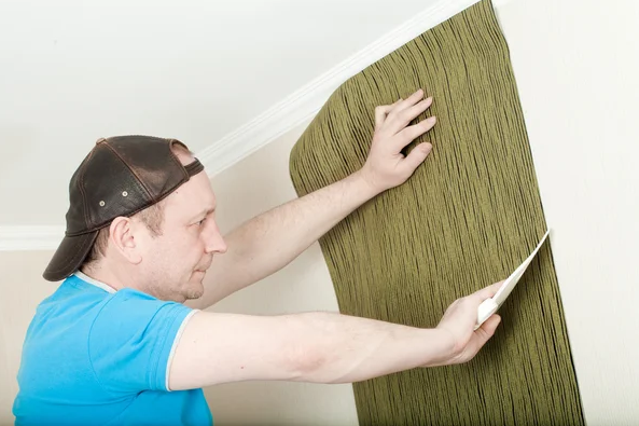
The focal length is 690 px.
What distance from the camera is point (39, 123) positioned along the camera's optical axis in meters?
2.07

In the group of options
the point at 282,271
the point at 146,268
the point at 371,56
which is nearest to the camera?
the point at 146,268

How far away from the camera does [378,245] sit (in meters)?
1.78

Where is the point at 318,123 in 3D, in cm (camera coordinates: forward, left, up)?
(193, 0, 25)

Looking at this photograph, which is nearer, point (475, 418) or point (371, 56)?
point (475, 418)

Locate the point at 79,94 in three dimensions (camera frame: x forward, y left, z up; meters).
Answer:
(1.93, 0.68, 0.33)

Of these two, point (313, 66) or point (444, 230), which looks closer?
point (444, 230)

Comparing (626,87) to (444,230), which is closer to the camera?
(626,87)

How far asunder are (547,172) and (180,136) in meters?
1.35

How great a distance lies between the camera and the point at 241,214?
247 cm

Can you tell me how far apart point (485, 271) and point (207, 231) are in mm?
629

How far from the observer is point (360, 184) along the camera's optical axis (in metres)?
1.76

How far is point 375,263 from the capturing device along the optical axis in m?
1.79

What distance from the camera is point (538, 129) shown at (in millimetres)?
1427

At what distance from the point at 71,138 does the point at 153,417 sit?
1130 millimetres

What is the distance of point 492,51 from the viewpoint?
4.96ft

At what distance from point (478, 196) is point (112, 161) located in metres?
0.82

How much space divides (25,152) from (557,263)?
1699 millimetres

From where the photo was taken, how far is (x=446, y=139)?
1.60 metres

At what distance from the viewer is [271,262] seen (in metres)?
1.90

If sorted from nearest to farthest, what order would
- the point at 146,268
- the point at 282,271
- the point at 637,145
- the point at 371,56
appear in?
the point at 637,145 → the point at 146,268 → the point at 371,56 → the point at 282,271

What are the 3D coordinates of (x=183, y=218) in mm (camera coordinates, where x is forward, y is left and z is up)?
(1528, 302, -12)

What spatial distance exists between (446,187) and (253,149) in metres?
0.97
